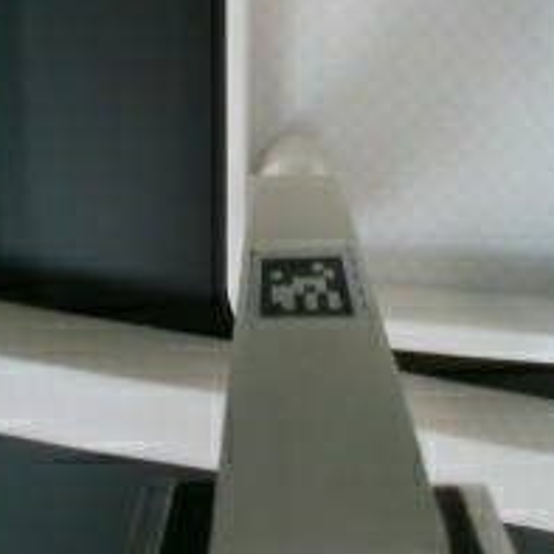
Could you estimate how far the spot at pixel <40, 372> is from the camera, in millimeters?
180 mm
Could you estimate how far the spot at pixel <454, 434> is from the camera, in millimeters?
181 mm
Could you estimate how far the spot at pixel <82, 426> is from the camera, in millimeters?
184 mm
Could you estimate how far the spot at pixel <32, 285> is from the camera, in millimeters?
207 mm
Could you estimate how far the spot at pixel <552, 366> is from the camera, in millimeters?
204 mm
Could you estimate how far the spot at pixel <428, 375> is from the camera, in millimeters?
206 mm
